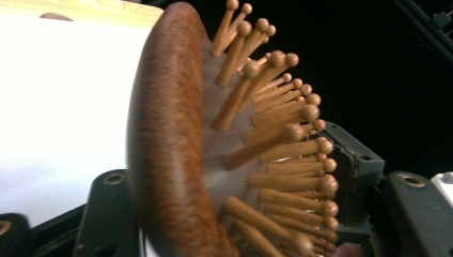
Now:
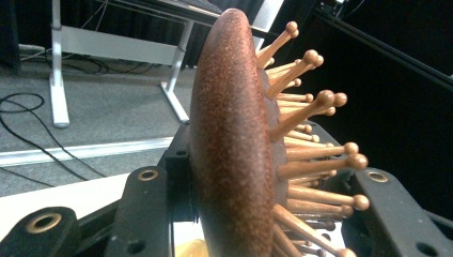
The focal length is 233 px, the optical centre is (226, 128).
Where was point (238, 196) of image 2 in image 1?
moved
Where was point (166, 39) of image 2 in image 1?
out of view
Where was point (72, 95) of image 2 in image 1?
out of view
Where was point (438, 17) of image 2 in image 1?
out of view
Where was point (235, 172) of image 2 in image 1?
moved
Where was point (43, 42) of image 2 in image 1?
out of view
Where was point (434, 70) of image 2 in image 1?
out of view
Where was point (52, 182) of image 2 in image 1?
out of view
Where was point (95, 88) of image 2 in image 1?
out of view
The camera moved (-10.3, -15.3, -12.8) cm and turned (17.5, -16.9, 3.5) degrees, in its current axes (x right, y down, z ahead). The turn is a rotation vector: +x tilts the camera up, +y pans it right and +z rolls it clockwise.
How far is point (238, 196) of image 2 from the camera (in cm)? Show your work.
Match in image 1: it moved, so can't triangulate
Depth ≈ 5.8 cm
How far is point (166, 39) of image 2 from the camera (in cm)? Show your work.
Match in image 1: out of view, so can't triangulate
Depth ≈ 183.5 cm
